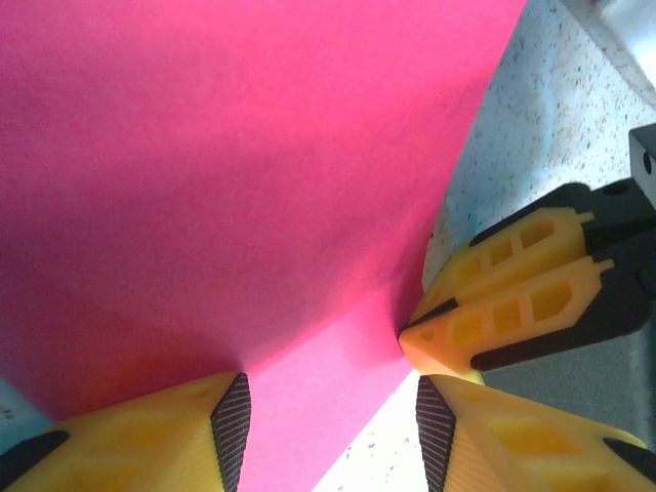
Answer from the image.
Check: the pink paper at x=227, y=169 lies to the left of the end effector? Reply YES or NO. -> YES
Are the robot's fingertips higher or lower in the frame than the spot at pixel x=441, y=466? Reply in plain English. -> In the frame, the robot's fingertips appear higher than the spot at pixel x=441, y=466.
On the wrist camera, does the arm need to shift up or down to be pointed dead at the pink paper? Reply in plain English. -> Seen from the hand camera, aiming at the pink paper calls for a shift up.
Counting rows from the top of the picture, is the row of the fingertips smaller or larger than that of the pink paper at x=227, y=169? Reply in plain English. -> The row number is larger for the fingertips.
